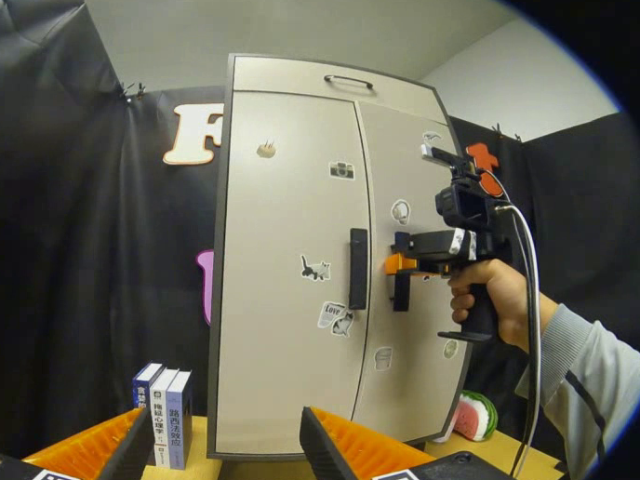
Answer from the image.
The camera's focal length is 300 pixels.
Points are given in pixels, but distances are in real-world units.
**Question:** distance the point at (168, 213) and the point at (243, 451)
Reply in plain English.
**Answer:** The point at (243, 451) lies at a distance from the point at (168, 213) of about 0.809 m.

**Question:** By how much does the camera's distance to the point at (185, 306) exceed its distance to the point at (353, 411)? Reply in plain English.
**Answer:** Seen from the camera, the point at (185, 306) lies further off than the point at (353, 411) by about 0.365 m.

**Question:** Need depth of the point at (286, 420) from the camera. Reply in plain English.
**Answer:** Relative to the camera, the point at (286, 420) sits at a depth of 0.443 m.

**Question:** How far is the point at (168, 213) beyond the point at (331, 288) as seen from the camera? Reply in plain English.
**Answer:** The point at (168, 213) is farther from the camera than the point at (331, 288) by 0.377 m.

